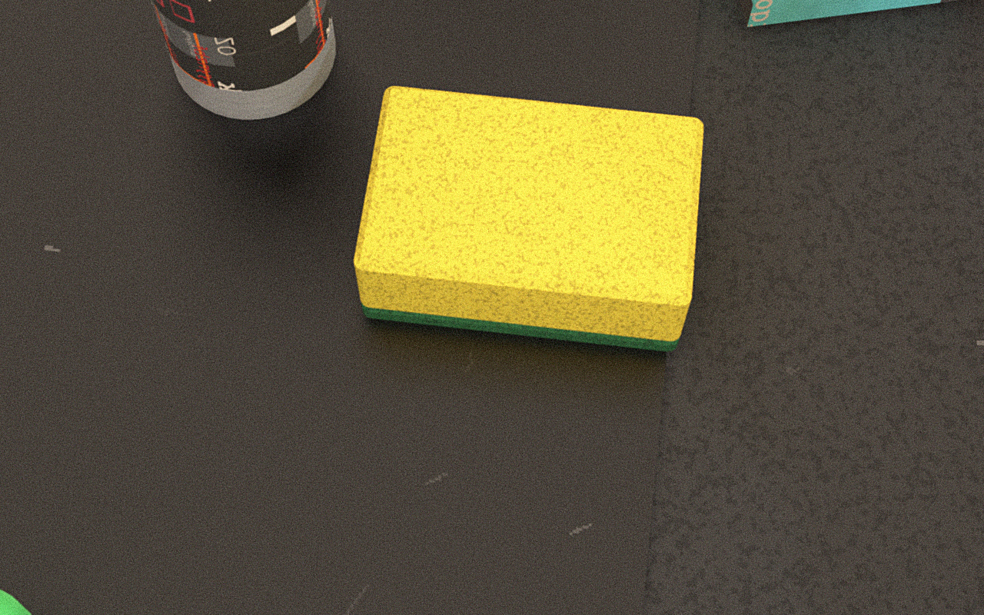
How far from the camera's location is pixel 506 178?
385mm

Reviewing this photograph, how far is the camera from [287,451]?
0.387 m

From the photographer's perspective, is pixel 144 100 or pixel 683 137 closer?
pixel 683 137

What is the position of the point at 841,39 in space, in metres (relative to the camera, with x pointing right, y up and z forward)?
(0.106, 0.081, 0.446)

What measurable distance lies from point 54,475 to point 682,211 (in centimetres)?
17.8

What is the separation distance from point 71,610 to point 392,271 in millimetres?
117

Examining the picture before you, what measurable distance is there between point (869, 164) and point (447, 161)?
0.128 meters

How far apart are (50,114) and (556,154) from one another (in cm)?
15.3

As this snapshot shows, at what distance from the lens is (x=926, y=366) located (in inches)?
15.76

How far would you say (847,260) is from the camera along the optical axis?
414mm

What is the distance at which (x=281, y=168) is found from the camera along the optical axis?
424 mm

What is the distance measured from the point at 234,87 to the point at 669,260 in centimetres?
13.4

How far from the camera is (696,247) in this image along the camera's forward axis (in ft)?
1.363

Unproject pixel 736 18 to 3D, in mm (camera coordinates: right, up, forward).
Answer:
(74, 88, 449)

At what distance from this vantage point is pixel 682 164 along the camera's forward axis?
387 mm

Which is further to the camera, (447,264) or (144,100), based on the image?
(144,100)

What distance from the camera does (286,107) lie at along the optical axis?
0.430m

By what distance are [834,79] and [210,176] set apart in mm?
187

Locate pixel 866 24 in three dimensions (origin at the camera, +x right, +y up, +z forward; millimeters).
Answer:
(114, 86, 448)

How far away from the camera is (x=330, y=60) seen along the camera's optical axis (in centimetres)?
43.4
